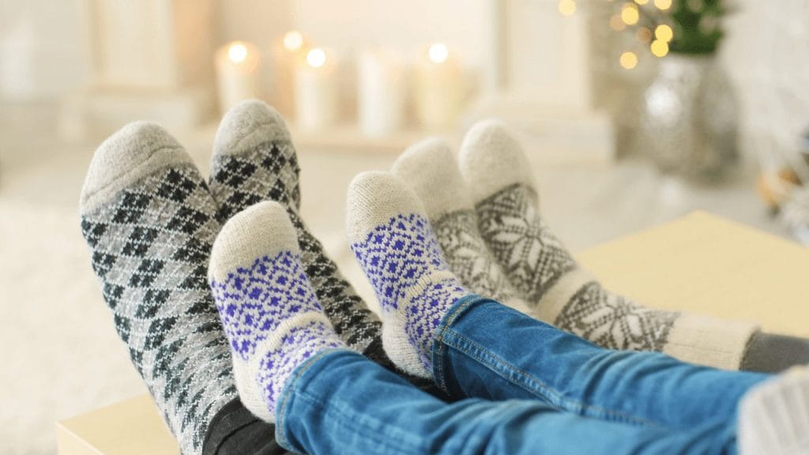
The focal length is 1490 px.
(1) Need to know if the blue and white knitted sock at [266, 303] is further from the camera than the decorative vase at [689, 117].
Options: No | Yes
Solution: No
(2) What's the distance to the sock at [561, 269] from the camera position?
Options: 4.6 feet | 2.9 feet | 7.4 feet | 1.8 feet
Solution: 4.6 feet
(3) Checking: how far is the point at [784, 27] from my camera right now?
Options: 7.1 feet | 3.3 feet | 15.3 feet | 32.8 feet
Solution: 7.1 feet
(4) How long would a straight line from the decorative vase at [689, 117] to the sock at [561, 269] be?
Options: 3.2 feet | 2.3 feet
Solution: 3.2 feet
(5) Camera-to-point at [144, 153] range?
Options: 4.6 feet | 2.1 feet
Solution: 4.6 feet
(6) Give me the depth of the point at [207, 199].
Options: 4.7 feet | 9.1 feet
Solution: 4.7 feet
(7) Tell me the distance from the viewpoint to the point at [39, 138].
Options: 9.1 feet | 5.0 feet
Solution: 9.1 feet
